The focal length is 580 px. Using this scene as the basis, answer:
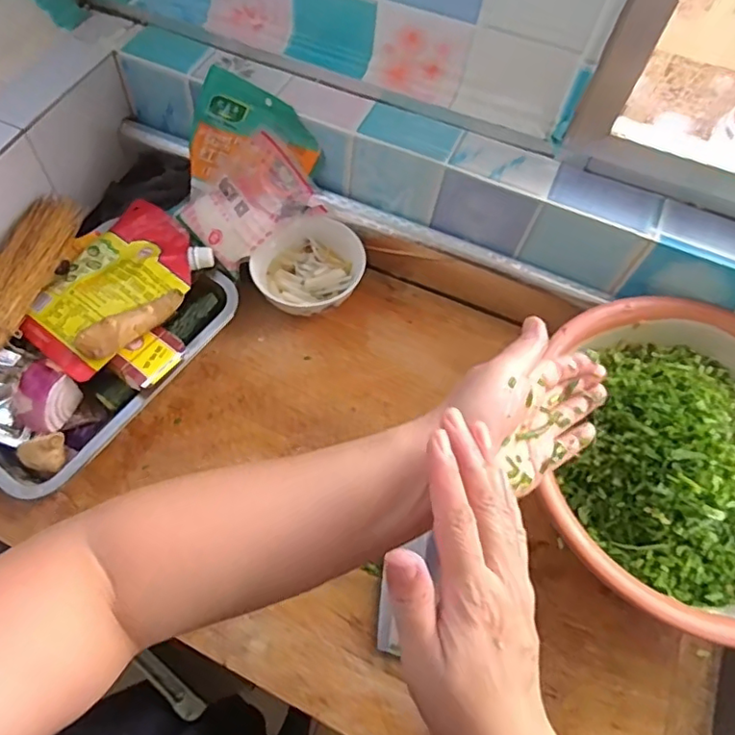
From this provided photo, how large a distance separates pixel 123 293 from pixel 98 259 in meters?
0.069

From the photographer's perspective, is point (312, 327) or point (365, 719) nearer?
point (365, 719)

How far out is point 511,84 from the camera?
0.564 meters

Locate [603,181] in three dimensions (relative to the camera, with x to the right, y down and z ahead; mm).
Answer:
(227, -181, 579)

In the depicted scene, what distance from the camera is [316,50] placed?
61.0 centimetres

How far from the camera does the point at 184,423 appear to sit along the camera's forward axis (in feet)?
1.955

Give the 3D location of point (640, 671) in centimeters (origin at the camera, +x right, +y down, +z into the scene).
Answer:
(23.0, 25.8, 53.1)

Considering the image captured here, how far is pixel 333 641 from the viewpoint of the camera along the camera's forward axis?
526 millimetres

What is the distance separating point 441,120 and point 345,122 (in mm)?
103

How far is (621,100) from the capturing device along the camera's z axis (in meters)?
0.501

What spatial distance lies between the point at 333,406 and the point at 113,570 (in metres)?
0.346

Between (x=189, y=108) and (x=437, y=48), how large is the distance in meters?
0.278

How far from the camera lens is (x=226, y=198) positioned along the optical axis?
60.6cm

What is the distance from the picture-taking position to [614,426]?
531mm

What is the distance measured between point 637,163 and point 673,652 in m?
0.444

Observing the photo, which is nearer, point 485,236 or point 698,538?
point 698,538

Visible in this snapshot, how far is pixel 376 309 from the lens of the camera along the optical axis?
2.239 feet

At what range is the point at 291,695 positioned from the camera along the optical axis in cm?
50.4

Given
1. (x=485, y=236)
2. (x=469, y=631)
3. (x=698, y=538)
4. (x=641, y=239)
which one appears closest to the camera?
(x=469, y=631)

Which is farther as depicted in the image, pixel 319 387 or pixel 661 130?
pixel 319 387

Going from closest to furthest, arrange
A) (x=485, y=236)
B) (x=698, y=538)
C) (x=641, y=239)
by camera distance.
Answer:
(x=698, y=538)
(x=641, y=239)
(x=485, y=236)

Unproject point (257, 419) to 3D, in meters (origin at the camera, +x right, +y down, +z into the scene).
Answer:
(-0.117, 0.054, 0.605)

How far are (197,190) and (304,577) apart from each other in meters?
0.462
